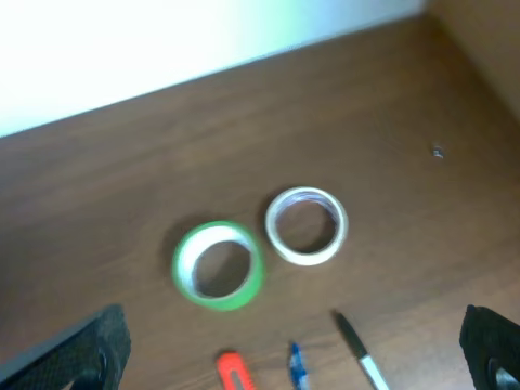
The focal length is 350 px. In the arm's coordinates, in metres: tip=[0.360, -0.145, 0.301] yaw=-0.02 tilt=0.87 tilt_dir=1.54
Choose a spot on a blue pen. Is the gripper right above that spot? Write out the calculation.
Blue pen: at (297, 369)
Going straight down, the gripper lands at: (295, 351)
Gap right in the picture ≈ 0.002 m
Gap up in the picture ≈ -0.018 m
Picture right, in the arm's axes = (cos(yaw), sin(yaw)) = (cos(-0.02), sin(-0.02)) = (1.000, -0.020)
Picture up, in the arm's axes = (-sin(yaw), cos(yaw)) = (0.020, 1.000)
Move = gap right * picture right + gap up * picture up = 0.002 * (1.000, -0.020) + (-0.018) * (0.020, 1.000) = (0.002, -0.018) m
New position = tip + move = (0.360, -0.145) + (0.002, -0.018) = (0.362, -0.163) m
Length of the move = sqrt(0.002^2 + (-0.018)^2) = 0.018 m
Lined up (within 0.02 m)? 0.018 < 0.02, so yes
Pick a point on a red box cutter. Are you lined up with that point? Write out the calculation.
Red box cutter: at (234, 374)
Going straight down, the gripper lands at: (295, 351)
Gap right in the picture ≈ -0.063 m
Gap up in the picture ≈ -0.022 m
Picture right, in the arm's axes = (cos(yaw), sin(yaw)) = (cos(-0.02), sin(-0.02)) = (1.000, -0.020)
Picture up, in the arm's axes = (-sin(yaw), cos(yaw)) = (0.020, 1.000)
Move = gap right * picture right + gap up * picture up = -0.063 * (1.000, -0.020) + (-0.022) * (0.020, 1.000) = (-0.063, -0.021) m
New position = tip + move = (0.360, -0.145) + (-0.063, -0.021) = (0.297, -0.166) m
Length of the move = sqrt((-0.063)^2 + (-0.021)^2) = 0.066 m
Lined up (within 0.02 m)? 0.066 >= 0.02, so no
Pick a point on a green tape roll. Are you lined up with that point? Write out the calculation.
Green tape roll: at (218, 232)
Going straight down, the gripper lands at: (295, 351)
Gap right in the picture ≈ -0.088 m
Gap up in the picture ≈ 0.120 m
Picture right, in the arm's axes = (cos(yaw), sin(yaw)) = (cos(-0.02), sin(-0.02)) = (1.000, -0.020)
Picture up, in the arm's axes = (-sin(yaw), cos(yaw)) = (0.020, 1.000)
Move = gap right * picture right + gap up * picture up = -0.088 * (1.000, -0.020) + 0.120 * (0.020, 1.000) = (-0.086, 0.122) m
New position = tip + move = (0.360, -0.145) + (-0.086, 0.122) = (0.274, -0.023) m
Length of the move = sqrt((-0.086)^2 + 0.122^2) = 0.149 m
Lined up (within 0.02 m)? 0.149 >= 0.02, so no
